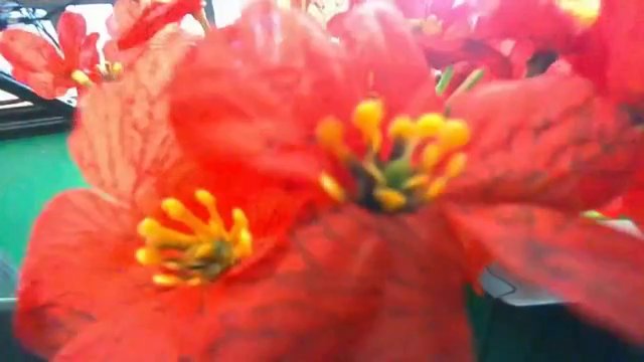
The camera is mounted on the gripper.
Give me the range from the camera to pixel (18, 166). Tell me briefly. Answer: Looks like 46.0 cm.
